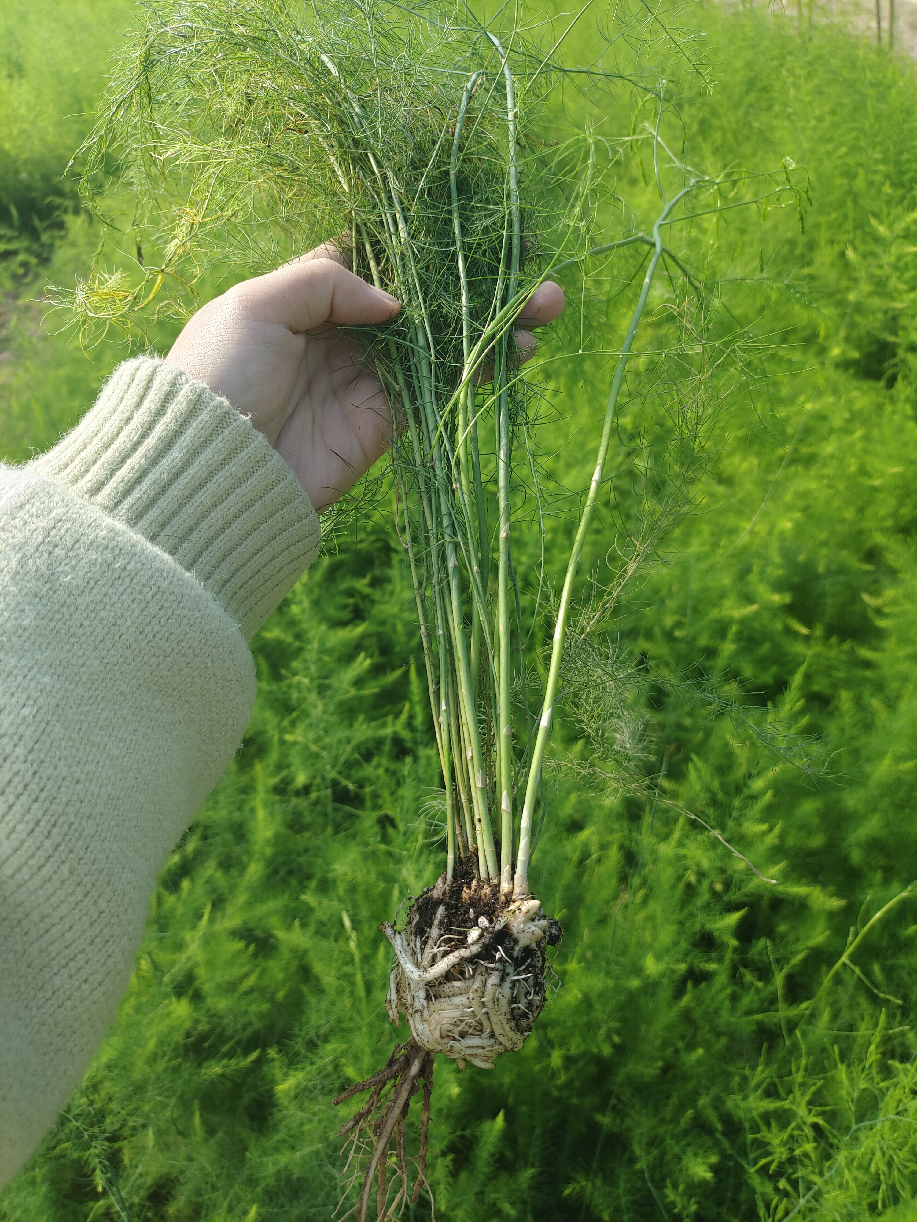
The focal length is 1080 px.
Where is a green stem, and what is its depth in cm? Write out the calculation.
Location: (503, 499)
Edge pixels: (497, 41), (503, 890)
Span in the image = sqrt((503 - 497)**2 + (890 - 41)**2) = 849 px
Physical span ~ 29.3 cm
Distance = focal length * physical span / span in the image = 1080 * 29.3 / 849 = 37.3 cm
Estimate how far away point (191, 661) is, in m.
0.34
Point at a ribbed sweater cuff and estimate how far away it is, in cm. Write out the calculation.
Location: (192, 484)
Edge pixels: (97, 401), (297, 577)
Span in the image = sqrt((297 - 97)**2 + (577 - 401)**2) = 266 px
Physical span ~ 9.2 cm
Distance = focal length * physical span / span in the image = 1080 * 9.2 / 266 = 37.4 cm
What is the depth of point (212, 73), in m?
0.43
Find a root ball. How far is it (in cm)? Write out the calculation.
Location: (470, 971)
Edge pixels: (460, 1068), (484, 885)
Span in the image = sqrt((484 - 460)**2 + (1068 - 885)**2) = 185 px
Physical span ~ 6.0 cm
Distance = focal length * physical span / span in the image = 1080 * 6.0 / 185 = 35.0 cm
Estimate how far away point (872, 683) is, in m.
0.54
